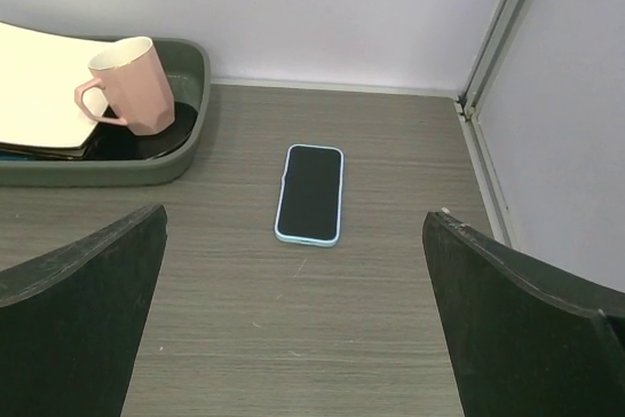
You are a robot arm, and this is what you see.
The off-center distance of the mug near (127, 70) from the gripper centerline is 8 inches left.
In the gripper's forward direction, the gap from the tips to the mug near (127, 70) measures 13 inches.
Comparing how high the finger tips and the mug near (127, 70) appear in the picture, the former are lower.
